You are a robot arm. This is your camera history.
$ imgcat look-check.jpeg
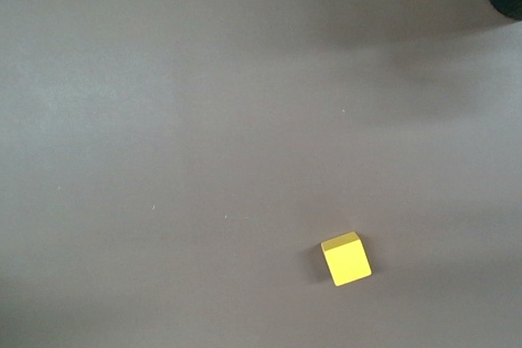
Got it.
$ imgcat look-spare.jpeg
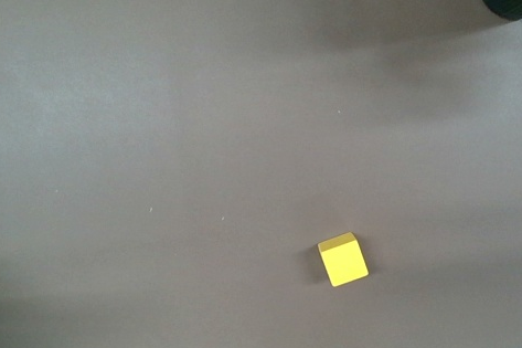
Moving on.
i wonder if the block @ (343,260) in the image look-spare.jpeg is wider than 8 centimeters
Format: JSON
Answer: {"value": false}
